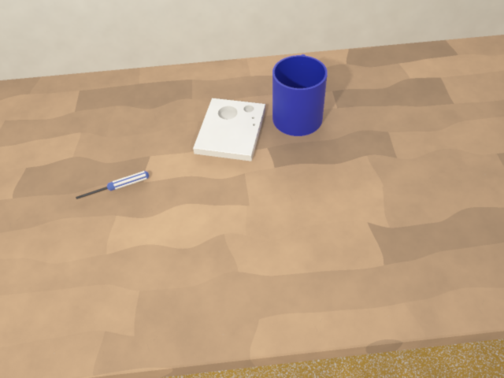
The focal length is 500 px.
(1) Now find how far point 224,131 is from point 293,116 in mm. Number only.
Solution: 112
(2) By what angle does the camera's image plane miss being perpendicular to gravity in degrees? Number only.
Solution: 39
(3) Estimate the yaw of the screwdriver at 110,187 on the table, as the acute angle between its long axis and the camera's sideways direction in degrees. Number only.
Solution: 23
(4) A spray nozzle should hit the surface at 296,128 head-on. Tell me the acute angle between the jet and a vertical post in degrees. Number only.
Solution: 90
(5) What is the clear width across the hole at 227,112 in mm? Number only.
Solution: 32
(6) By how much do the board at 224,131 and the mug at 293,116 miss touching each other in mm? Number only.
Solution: 15
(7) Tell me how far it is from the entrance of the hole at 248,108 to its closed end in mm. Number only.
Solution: 6
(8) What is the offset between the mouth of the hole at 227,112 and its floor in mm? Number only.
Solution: 10
